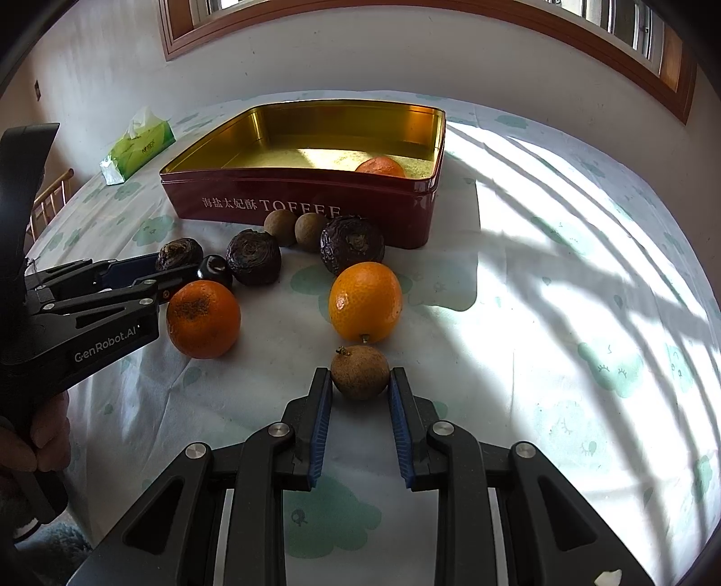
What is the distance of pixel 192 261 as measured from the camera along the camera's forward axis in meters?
0.160

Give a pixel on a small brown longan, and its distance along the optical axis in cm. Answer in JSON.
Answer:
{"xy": [359, 372], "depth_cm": 10.8}

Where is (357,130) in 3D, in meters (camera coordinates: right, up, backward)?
(-0.002, 0.204, -0.274)

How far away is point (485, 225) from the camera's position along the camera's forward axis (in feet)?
0.622

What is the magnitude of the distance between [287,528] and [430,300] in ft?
0.453

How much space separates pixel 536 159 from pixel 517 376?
31.3 centimetres

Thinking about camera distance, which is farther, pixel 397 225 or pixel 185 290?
pixel 397 225

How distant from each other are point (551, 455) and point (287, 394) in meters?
0.137

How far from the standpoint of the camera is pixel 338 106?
0.254 m

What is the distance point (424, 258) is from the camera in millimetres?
171

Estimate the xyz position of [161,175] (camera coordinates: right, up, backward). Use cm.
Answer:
(-17.0, 11.3, -17.4)

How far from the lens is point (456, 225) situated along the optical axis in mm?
190

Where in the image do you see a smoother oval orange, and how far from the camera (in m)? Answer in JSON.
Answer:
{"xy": [365, 302], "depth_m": 0.119}

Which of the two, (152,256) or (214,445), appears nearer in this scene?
(214,445)

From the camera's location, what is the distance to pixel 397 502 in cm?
9.5

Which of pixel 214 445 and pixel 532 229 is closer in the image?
pixel 214 445

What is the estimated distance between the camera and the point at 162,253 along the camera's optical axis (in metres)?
0.151

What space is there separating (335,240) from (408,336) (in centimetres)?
6.4

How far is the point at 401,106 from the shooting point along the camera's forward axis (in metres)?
0.236
